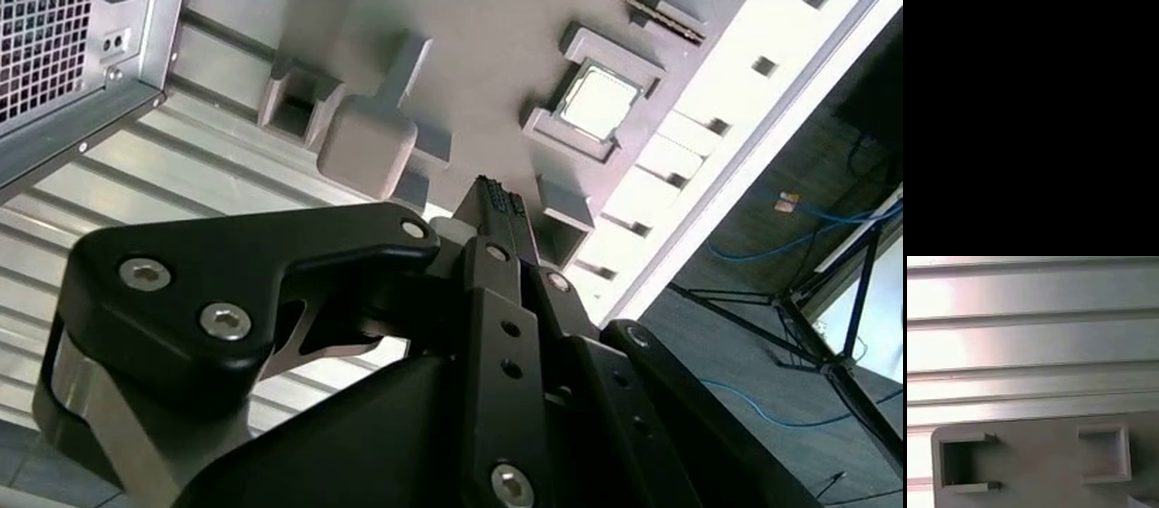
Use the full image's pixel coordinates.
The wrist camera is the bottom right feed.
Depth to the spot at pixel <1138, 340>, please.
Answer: approx. 356 mm
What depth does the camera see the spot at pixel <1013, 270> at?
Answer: approx. 374 mm
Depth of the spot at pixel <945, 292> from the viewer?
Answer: approx. 376 mm
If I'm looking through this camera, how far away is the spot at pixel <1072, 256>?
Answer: approx. 372 mm
